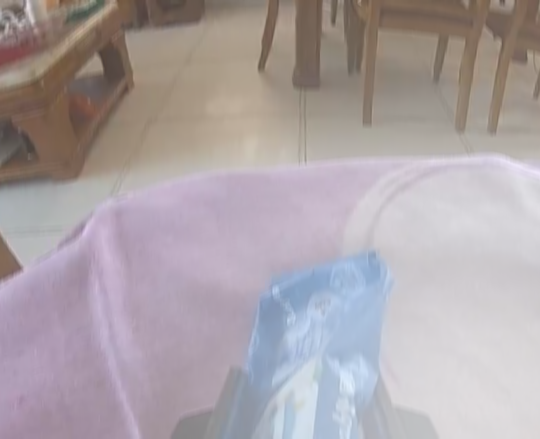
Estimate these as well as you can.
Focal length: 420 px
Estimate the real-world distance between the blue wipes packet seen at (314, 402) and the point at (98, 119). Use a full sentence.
The 3D distance between the blue wipes packet seen at (314, 402) and the point at (98, 119) comes to 1702 millimeters.
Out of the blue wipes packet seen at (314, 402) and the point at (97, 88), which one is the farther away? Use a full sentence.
Between the blue wipes packet seen at (314, 402) and the point at (97, 88), the object deeper in the scene is the point at (97, 88).
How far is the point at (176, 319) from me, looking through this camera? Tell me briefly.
The depth of the point at (176, 319) is 141 millimeters.
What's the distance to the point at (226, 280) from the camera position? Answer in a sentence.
The distance between the camera and the point at (226, 280) comes out to 151 millimeters.
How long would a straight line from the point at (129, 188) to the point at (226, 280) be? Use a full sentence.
distance from the point at (129, 188) to the point at (226, 280) is roughly 1278 millimeters
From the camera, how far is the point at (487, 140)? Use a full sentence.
The estimated depth of the point at (487, 140) from the camera is 1475 millimeters.
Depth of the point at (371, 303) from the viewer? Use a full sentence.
The z-distance from the camera to the point at (371, 303) is 107 millimeters.
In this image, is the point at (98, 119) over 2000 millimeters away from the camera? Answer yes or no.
no
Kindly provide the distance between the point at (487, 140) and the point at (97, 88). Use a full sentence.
As the crow flies, the point at (487, 140) to the point at (97, 88) is 1634 millimeters.
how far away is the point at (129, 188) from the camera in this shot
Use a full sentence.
From where the picture was taken, the point at (129, 188) is about 1342 millimeters away.
